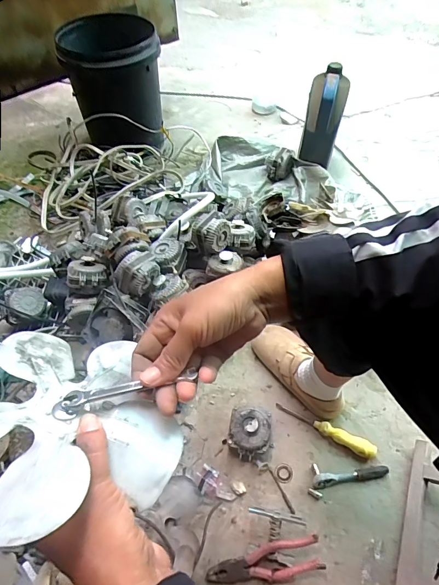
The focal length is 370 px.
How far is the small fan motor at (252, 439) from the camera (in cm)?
73.2
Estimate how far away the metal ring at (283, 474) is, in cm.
72.5
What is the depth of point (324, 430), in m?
0.749
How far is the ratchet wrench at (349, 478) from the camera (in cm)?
71.1
